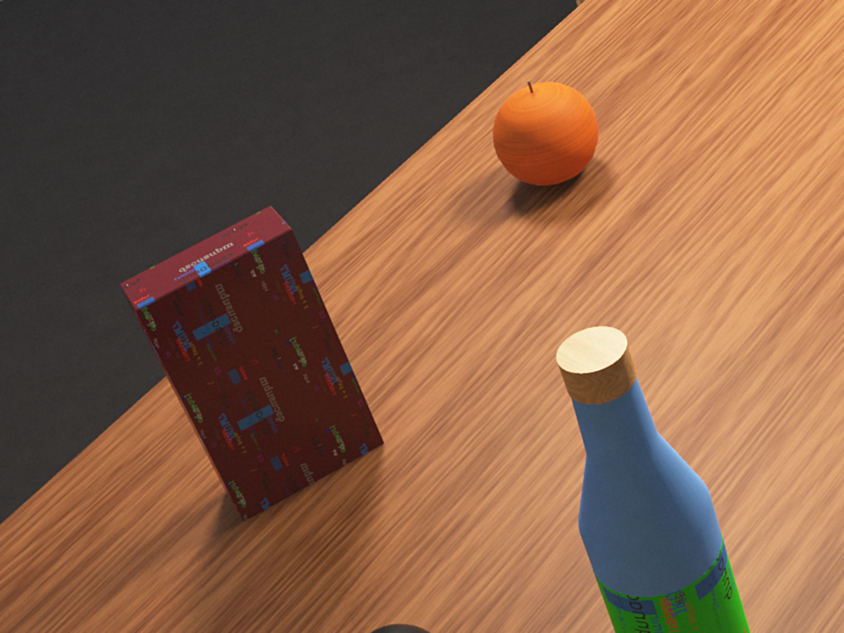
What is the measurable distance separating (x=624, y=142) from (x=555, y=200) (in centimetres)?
8.1

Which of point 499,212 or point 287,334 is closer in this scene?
point 287,334

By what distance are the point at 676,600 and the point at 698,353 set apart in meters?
0.332

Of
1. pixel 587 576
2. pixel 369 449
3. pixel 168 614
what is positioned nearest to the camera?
pixel 587 576

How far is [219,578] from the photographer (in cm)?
100.0

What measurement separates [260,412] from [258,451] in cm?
2.7

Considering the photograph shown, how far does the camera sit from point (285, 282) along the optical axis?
0.975m

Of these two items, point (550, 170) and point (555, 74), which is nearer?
point (550, 170)

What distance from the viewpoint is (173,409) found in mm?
1163

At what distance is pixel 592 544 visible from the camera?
0.717 metres

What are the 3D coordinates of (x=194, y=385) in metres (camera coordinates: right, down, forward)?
(-0.136, 0.041, 0.979)

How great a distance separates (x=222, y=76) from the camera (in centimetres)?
362.2

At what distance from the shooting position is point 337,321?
1.188 metres

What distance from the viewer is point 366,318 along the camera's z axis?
46.41 inches

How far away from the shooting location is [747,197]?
3.773 feet

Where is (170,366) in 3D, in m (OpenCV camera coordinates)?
(-0.148, 0.029, 0.967)

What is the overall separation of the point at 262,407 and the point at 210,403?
3.4 centimetres
